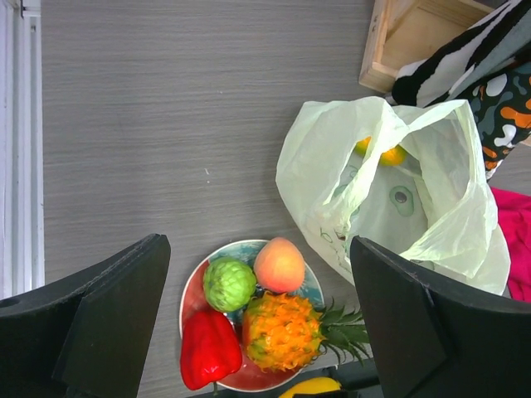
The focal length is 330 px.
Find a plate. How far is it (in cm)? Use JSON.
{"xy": [189, 287], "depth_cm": 46.9}
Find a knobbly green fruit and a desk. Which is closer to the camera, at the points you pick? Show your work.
Knobbly green fruit: at (228, 284), depth: about 42.4 cm
Desk: at (166, 125), depth: about 53.6 cm
Depths: 42.4 < 53.6
Answer: knobbly green fruit
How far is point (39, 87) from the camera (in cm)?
50.8
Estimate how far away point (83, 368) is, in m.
0.08
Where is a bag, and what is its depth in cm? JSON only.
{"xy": [390, 199], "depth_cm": 58.7}
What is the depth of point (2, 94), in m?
0.50
